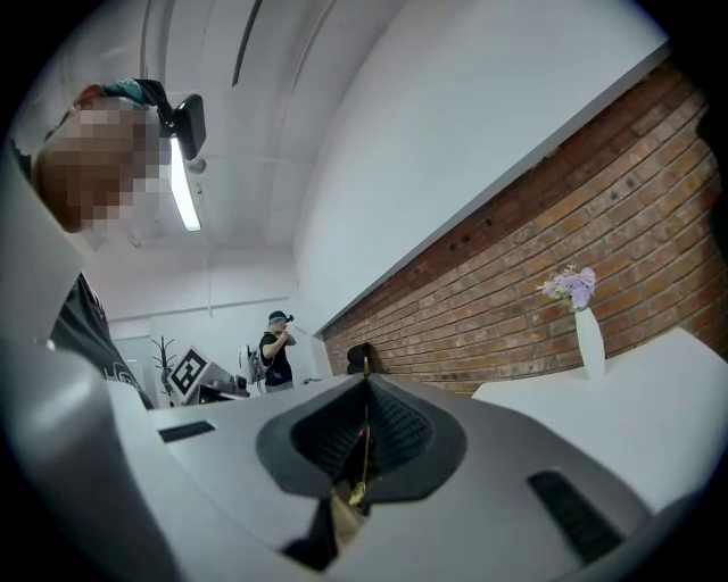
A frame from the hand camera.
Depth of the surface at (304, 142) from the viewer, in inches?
59.5 in
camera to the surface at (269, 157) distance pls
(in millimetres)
1528 mm
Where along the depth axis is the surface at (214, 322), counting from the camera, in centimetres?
210.0 cm
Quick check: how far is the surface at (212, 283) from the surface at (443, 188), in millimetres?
3308 mm
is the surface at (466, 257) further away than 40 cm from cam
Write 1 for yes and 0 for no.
1
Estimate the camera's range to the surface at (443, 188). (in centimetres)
59.4 cm
